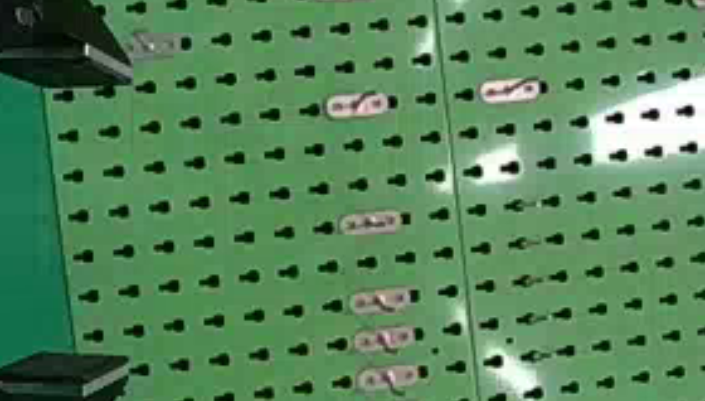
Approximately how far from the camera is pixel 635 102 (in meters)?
0.805

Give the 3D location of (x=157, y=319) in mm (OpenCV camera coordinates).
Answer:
(-275, 168, 766)

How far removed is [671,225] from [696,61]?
0.250 m

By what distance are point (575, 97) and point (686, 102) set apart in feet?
0.569

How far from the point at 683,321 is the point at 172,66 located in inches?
33.17

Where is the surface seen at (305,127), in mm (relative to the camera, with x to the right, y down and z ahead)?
(-66, -103, 779)

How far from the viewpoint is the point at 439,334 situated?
787 mm

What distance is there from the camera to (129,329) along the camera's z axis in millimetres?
766

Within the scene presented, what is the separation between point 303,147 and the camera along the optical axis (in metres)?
0.778

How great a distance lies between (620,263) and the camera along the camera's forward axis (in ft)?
2.630

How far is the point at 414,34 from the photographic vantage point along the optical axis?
2.588ft

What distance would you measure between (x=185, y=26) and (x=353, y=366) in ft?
1.768

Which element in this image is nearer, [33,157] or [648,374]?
[33,157]

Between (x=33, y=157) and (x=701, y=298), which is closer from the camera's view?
(x=33, y=157)

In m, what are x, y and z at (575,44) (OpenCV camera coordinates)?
(0.332, -0.232, 0.807)

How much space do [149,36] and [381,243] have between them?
43.5cm

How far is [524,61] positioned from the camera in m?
0.797

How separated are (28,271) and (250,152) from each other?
33.7 cm

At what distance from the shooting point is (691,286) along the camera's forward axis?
807 mm

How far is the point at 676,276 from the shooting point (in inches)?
31.72
